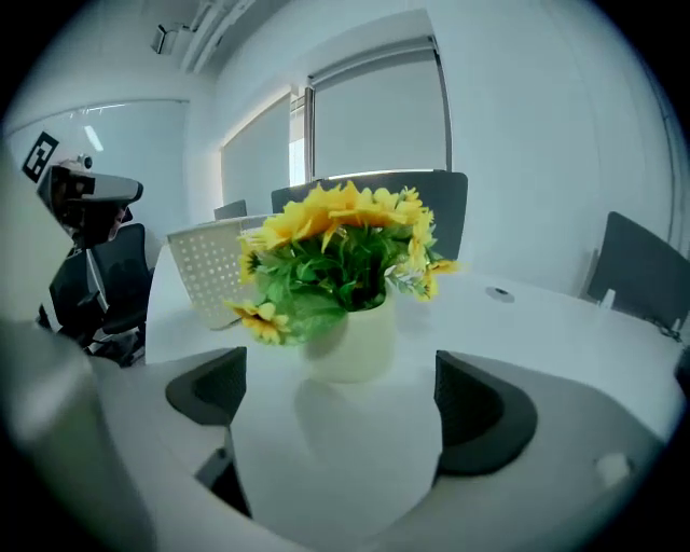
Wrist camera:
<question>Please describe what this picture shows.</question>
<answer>A wide-angle view past an open gripper shows a pot of yellow artificial-looking flowers on a white table in a bright room, with a perforated white basket and dark chairs around it.</answer>
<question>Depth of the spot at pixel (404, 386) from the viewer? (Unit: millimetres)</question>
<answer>130 mm</answer>
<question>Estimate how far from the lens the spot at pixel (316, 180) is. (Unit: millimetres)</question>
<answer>850 mm</answer>
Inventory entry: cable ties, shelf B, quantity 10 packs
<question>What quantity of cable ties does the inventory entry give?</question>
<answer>The entry gives a quantity of 10 packs.</answer>
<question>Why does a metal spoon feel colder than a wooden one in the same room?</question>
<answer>Metal conducts heat away from your hand faster than wood does.</answer>
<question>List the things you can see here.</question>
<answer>Yellow flowers, pale pot, white basket, table, chairs, window blinds, gripper jaws</answer>
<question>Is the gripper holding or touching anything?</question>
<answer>No, the gripper's jaws are open and nothing is held between them.</answer>
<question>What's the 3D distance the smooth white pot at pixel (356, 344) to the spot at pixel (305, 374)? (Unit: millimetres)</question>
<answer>69 mm</answer>
